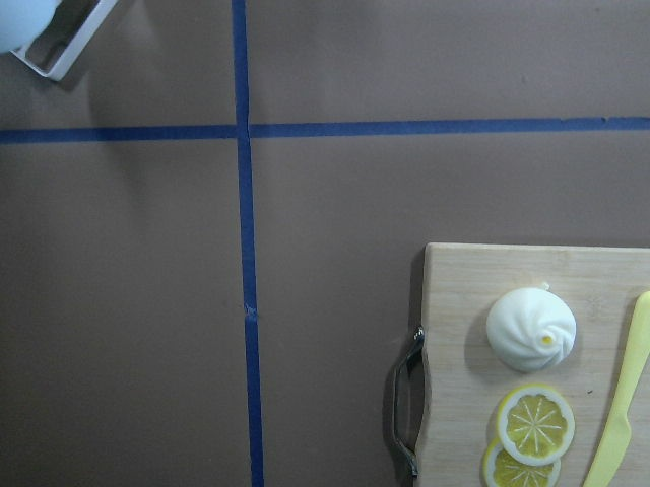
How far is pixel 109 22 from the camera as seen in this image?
339 millimetres

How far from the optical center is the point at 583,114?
35.0 cm

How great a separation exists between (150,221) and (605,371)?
0.355 metres

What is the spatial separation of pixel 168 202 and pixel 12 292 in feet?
0.443

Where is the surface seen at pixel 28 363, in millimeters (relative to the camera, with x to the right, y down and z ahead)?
(-224, 89, 355)

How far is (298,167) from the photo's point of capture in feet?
1.145

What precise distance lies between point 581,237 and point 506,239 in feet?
0.187

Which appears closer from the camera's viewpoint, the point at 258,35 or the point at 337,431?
the point at 258,35

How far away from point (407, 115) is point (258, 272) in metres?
0.161

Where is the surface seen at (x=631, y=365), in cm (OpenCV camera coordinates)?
(22.6, 8.8, 34.7)

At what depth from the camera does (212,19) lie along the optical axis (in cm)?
34.1

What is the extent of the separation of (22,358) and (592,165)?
452mm

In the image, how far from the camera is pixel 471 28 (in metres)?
0.344

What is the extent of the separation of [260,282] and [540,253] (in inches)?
8.13

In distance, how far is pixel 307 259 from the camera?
354 mm

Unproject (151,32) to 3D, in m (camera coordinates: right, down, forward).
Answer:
(-0.125, -0.154, 0.340)

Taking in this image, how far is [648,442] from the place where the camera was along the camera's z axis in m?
0.356

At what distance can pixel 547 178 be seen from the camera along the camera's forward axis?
1.157 feet

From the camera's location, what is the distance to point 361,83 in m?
0.346
